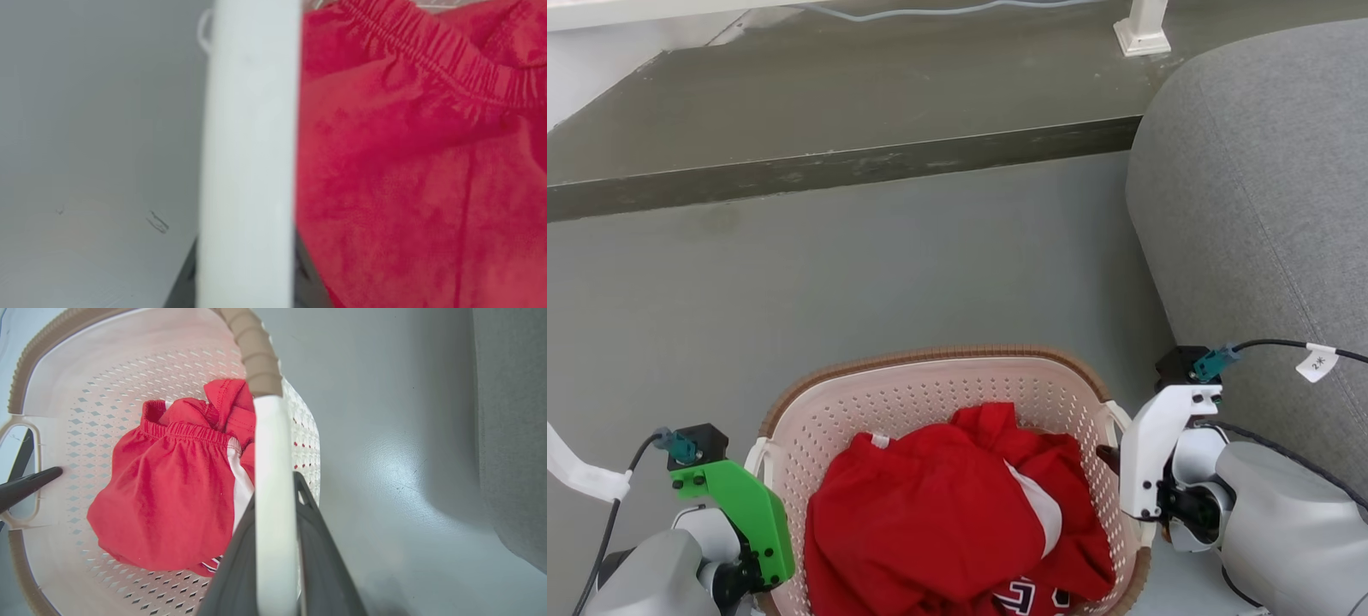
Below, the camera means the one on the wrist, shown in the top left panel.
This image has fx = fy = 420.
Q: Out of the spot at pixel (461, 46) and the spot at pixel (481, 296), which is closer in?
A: The spot at pixel (481, 296).
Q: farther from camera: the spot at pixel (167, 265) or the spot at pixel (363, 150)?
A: The spot at pixel (167, 265).
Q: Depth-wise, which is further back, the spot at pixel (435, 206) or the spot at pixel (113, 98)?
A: The spot at pixel (113, 98).
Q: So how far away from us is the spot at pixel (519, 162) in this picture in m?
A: Roughly 0.149 m.
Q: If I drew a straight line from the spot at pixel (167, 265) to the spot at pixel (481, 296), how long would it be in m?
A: Roughly 0.306 m.
